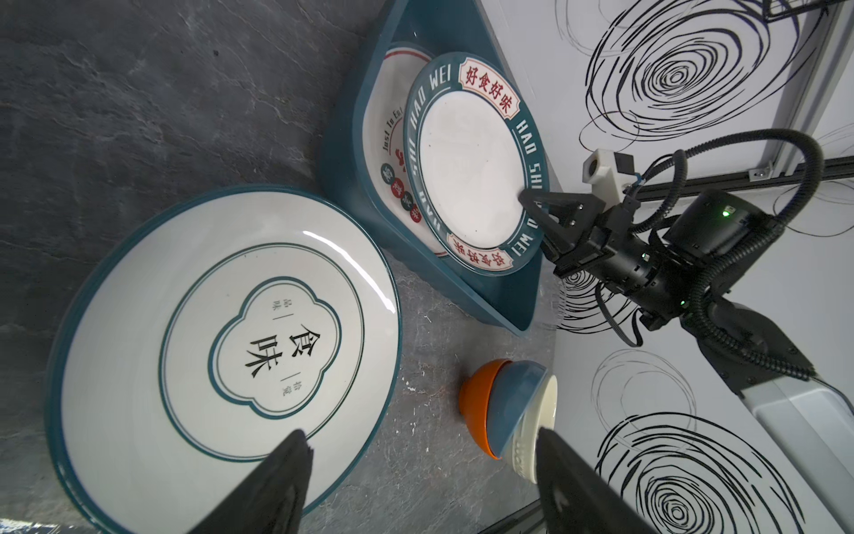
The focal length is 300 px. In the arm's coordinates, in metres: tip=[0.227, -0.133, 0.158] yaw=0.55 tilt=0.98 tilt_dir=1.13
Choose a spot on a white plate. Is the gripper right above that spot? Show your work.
White plate: at (229, 334)
Spot straight below the gripper: (242, 363)
Offset right in the picture ≈ -0.006 m
Offset up in the picture ≈ 0.017 m
Picture right, in the arm's axes = (cos(yaw), sin(yaw)) = (cos(0.55), sin(0.55)) = (0.853, 0.523)
Picture up, in the arm's axes = (-sin(yaw), cos(yaw)) = (-0.523, 0.853)
Move = offset right · picture right + offset up · picture up = -0.006 · (0.853, 0.523) + 0.017 · (-0.523, 0.853) = (-0.014, 0.011) m
Goal = tip + move = (0.227, -0.133) + (-0.014, 0.011) = (0.213, -0.122) m
Distance to move = √((-0.014)² + 0.011²) = 0.018 m
Lined up (within 0.02 m)? 0.018 < 0.02, so yes
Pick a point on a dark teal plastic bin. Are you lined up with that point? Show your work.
Dark teal plastic bin: at (440, 25)
Spot straight below the gripper: (242, 363)
Offset right in the picture ≈ 0.179 m
Offset up in the picture ≈ 0.289 m
Picture right, in the arm's axes = (cos(yaw), sin(yaw)) = (cos(0.55), sin(0.55)) = (0.853, 0.523)
Picture up, in the arm's axes = (-sin(yaw), cos(yaw)) = (-0.523, 0.853)
Move = offset right · picture right + offset up · picture up = 0.179 · (0.853, 0.523) + 0.289 · (-0.523, 0.853) = (0.002, 0.340) m
Goal = tip + move = (0.227, -0.133) + (0.002, 0.340) = (0.229, 0.207) m
Distance to move = √(0.002² + 0.340²) = 0.340 m
Lined up (within 0.02 m)? 0.340 ≥ 0.02, so no
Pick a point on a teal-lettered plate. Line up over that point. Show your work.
Teal-lettered plate: at (476, 156)
Spot straight below the gripper: (242, 363)
Offset right in the picture ≈ 0.201 m
Offset up in the picture ≈ 0.162 m
Picture right, in the arm's axes = (cos(yaw), sin(yaw)) = (cos(0.55), sin(0.55)) = (0.853, 0.523)
Picture up, in the arm's axes = (-sin(yaw), cos(yaw)) = (-0.523, 0.853)
Move = offset right · picture right + offset up · picture up = 0.201 · (0.853, 0.523) + 0.162 · (-0.523, 0.853) = (0.087, 0.243) m
Goal = tip + move = (0.227, -0.133) + (0.087, 0.243) = (0.314, 0.110) m
Distance to move = √(0.087² + 0.243²) = 0.258 m
Lined up before moving (within 0.02 m)? 0.258 ≥ 0.02, so no
